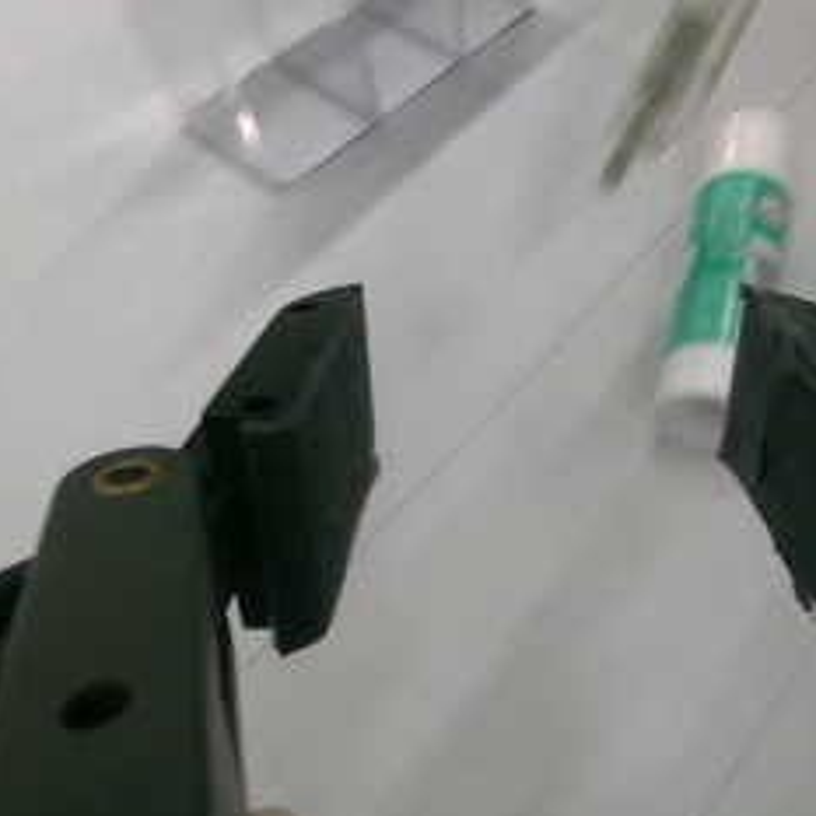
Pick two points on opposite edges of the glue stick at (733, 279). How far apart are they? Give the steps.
Actual span: about 1.8 cm
Edge pixels: (692, 271), (767, 286)
Span in the image = sqrt((767 - 692)^2 + (286 - 271)^2) = 76 px
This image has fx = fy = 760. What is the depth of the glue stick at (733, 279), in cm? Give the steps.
Depth = focal length * actual span / span in the image = 760 * 1.8 / 76 = 18.0 cm
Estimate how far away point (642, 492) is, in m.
0.184
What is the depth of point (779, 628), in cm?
16.6
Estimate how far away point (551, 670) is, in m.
0.165
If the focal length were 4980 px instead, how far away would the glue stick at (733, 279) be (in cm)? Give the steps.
Depth = focal length * actual span / span in the image = 4980 * 1.8 / 76 = 117.9 cm
